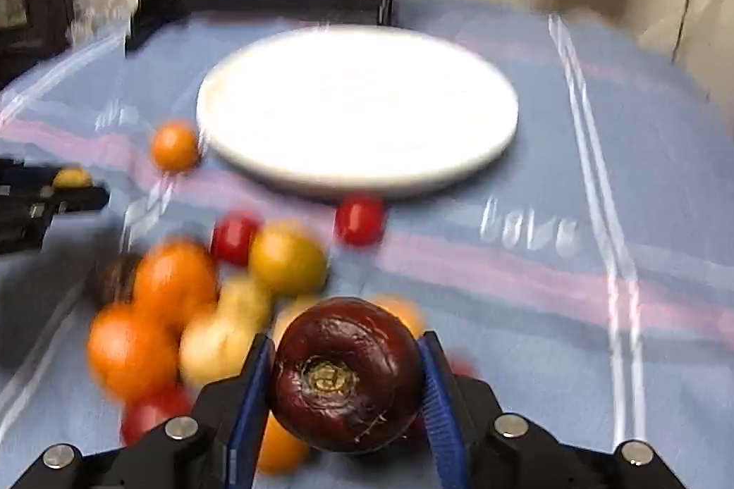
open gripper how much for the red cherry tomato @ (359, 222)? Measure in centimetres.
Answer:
Roughly 2.7 cm.
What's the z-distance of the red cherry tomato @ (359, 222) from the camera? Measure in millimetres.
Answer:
The red cherry tomato @ (359, 222) sits about 244 mm away.
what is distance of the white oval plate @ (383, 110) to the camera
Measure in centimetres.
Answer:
35.7 cm or so.
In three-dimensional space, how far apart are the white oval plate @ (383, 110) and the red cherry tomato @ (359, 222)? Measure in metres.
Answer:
About 0.152 m.
